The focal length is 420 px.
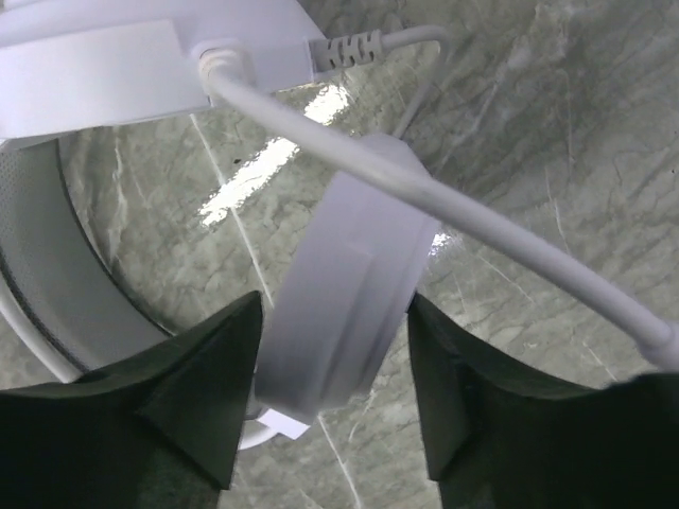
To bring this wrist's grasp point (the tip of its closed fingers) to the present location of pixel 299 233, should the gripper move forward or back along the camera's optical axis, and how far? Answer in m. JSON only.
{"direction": "forward", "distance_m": 0.053}

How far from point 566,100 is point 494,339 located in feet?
0.368

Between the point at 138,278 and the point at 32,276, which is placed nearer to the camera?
the point at 32,276

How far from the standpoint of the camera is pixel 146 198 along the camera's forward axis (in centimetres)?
21.1

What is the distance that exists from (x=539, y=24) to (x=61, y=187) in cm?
23.0

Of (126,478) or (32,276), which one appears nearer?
(126,478)

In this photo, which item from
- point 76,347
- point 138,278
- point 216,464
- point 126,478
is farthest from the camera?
point 138,278

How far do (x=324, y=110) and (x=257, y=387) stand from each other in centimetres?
11.5

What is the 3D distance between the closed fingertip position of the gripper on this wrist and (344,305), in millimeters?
44

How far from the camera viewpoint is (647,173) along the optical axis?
16.1cm

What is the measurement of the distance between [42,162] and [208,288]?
9.8cm

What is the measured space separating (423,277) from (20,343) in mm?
274

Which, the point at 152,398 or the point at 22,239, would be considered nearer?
the point at 152,398

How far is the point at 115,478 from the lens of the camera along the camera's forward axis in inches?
2.45

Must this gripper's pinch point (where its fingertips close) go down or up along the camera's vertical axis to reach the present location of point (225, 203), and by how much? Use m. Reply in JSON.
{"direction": "up", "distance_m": 0.042}

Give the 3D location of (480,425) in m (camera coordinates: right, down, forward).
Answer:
(0.021, 0.028, 0.067)

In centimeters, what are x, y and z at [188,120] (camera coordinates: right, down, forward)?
(-7.3, -6.0, 18.9)

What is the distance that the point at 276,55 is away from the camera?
3.81 inches

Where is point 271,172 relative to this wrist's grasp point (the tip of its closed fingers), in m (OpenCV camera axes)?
(-0.030, -0.055, 0.042)

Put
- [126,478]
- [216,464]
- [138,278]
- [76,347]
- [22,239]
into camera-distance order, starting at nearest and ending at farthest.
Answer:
[126,478]
[216,464]
[22,239]
[76,347]
[138,278]

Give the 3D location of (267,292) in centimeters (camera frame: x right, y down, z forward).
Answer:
(-4.2, 2.1, 22.0)

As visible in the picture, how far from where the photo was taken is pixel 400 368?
0.223 meters

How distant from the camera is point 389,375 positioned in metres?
0.227

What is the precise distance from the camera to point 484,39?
0.502 ft

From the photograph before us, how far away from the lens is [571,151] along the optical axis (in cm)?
16.3

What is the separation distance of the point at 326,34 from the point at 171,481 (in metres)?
0.157

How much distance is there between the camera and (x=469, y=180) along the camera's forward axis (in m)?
0.175
